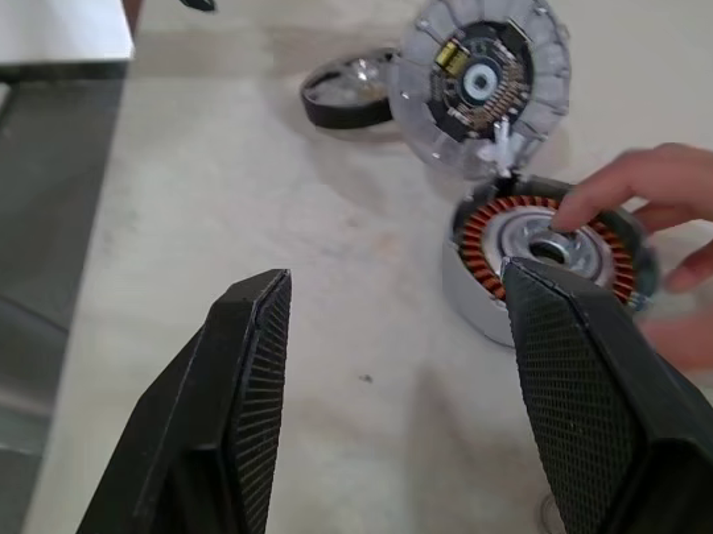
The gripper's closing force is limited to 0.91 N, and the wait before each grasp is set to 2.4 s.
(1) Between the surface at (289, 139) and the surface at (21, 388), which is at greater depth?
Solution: The surface at (21, 388).
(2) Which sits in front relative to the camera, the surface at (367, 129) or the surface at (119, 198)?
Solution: The surface at (119, 198).
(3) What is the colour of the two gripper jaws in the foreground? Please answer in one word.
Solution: Black
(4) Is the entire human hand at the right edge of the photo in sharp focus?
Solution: No, part of the hand appears blurred.
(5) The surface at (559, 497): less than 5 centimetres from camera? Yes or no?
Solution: No.
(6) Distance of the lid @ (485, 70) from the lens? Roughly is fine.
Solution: 25 centimetres.
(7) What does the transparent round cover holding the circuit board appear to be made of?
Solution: It appears to be made of clear plastic.
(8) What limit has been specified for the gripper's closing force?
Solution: The closing force is limited to 0.91 N.
